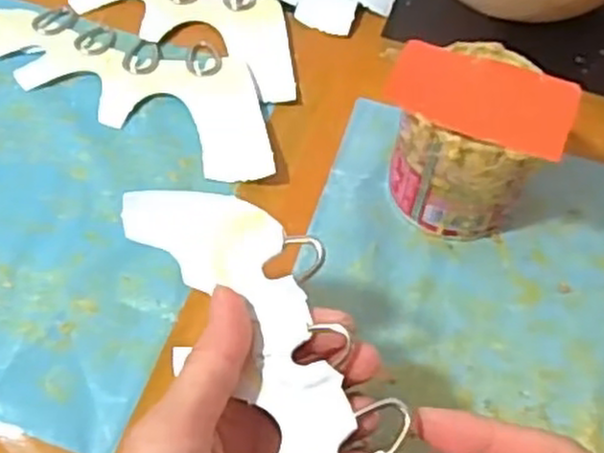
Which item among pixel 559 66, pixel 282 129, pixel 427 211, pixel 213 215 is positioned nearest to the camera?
pixel 213 215

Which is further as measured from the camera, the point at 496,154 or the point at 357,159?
the point at 357,159

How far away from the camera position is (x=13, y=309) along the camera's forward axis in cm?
34.0

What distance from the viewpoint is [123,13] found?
45.7 centimetres

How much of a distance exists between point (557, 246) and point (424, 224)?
0.066m

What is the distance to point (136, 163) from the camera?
394 millimetres

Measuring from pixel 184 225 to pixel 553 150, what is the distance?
158 millimetres

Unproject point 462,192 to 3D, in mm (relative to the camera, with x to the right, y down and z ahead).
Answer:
(73, -16, 347)

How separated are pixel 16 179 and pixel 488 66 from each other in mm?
245

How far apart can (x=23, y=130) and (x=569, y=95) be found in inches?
11.09

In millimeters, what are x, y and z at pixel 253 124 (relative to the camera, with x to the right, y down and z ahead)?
(-27, -55, 401)

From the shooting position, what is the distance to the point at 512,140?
1.054 feet

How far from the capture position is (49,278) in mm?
351

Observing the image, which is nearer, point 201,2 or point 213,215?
point 213,215

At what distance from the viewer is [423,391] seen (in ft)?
1.086

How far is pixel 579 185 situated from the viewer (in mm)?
400

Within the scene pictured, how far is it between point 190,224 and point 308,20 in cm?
23.5

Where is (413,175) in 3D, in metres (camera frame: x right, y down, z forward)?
(0.052, -0.024, 0.357)

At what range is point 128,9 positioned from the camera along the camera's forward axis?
460mm

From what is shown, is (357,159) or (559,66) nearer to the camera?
(357,159)

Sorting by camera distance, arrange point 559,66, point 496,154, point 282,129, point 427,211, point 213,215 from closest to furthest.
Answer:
point 213,215
point 496,154
point 427,211
point 282,129
point 559,66

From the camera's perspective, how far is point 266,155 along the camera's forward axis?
0.389 m

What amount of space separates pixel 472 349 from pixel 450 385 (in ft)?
0.072
